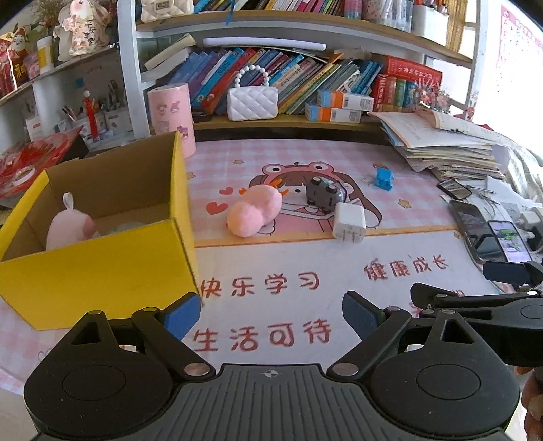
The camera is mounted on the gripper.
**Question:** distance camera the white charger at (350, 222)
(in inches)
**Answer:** 12.8 inches

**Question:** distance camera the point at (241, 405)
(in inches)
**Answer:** 1.9 inches

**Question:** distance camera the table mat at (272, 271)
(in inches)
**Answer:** 11.7 inches

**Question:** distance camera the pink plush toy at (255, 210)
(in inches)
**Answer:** 12.5 inches

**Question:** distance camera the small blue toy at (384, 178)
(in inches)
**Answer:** 17.2 inches

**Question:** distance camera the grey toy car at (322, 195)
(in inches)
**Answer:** 14.7 inches

